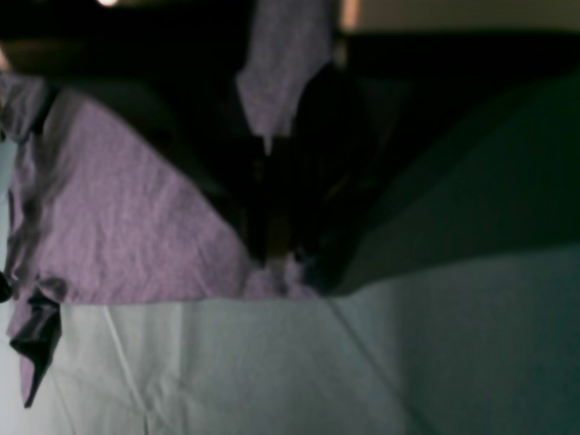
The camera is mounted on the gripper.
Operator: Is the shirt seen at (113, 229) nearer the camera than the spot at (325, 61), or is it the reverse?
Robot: The spot at (325, 61).
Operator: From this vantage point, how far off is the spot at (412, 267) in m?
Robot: Around 0.108 m.
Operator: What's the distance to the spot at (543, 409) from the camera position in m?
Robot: Around 0.084 m.
